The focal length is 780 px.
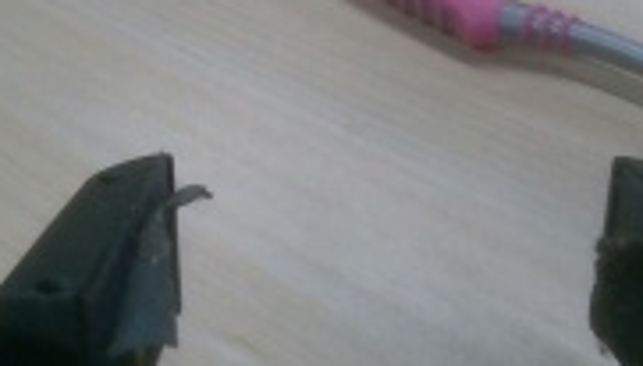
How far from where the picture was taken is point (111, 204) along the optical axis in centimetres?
8.4

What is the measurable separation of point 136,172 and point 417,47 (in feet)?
0.298

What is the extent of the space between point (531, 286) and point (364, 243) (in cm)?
3.2

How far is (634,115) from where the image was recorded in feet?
0.501

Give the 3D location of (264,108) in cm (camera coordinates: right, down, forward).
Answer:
(-1.2, -1.6, 16.6)

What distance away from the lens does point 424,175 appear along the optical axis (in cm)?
15.3

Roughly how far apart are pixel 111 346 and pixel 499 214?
0.092m

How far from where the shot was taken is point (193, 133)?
0.545 ft

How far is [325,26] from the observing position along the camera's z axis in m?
0.174

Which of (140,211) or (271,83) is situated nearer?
(140,211)

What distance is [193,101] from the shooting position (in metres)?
0.170

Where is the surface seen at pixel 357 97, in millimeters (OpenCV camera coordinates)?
(8, -18, 164)

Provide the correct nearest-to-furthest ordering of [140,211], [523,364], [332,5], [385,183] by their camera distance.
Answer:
[140,211]
[523,364]
[385,183]
[332,5]

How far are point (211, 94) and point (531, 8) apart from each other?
0.071 metres

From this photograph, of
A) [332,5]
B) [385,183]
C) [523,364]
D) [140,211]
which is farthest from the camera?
[332,5]

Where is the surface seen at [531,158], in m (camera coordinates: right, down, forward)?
(0.041, -0.005, 0.152)

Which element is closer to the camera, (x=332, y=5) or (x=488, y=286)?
(x=488, y=286)

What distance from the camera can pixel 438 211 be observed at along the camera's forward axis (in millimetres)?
149

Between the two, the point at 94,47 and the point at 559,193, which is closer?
the point at 559,193

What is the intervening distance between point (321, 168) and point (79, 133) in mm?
55

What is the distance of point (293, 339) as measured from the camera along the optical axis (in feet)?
0.466

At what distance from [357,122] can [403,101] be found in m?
0.011

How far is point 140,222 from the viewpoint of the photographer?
0.085 metres
